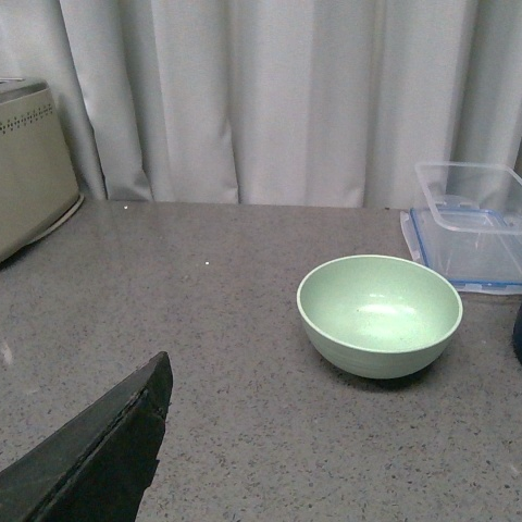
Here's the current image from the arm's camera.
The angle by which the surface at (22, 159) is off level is 90°.
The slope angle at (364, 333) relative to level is 6°.
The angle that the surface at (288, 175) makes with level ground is 87°.
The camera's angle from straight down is 60°.
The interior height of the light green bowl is 53 millimeters.
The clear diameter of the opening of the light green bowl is 130 millimeters.
